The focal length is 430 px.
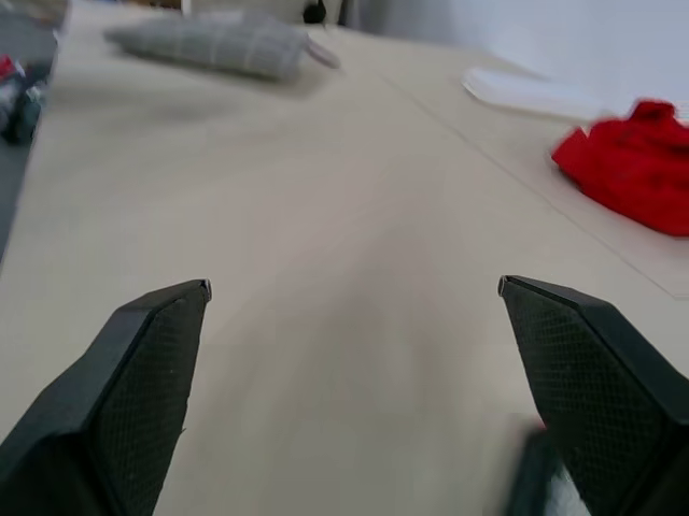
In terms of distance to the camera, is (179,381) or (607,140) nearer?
(179,381)

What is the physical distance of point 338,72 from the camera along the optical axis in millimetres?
538

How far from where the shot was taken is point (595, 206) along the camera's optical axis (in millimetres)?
391

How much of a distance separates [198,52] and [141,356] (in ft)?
1.474

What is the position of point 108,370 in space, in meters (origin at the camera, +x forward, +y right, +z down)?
(0.060, -0.033, 0.016)

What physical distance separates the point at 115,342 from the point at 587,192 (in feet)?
1.446

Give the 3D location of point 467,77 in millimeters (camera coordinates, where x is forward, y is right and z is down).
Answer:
(603, 184, -258)

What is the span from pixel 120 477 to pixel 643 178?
44.8 cm

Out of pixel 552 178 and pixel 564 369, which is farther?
pixel 552 178

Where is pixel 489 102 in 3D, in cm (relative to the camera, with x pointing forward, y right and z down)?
(57.5, 20.5, -21.2)

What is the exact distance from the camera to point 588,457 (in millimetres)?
69

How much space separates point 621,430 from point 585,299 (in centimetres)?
2.3

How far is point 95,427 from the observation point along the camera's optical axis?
0.055 metres

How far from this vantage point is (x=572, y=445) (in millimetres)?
73

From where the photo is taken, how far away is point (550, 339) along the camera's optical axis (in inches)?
3.19

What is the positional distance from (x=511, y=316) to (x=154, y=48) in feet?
1.539

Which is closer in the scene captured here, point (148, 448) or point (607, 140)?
point (148, 448)

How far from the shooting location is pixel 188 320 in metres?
0.090

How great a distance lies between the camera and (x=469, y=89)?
0.590 metres

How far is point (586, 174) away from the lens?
0.399 meters

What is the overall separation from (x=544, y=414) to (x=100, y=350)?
0.080m
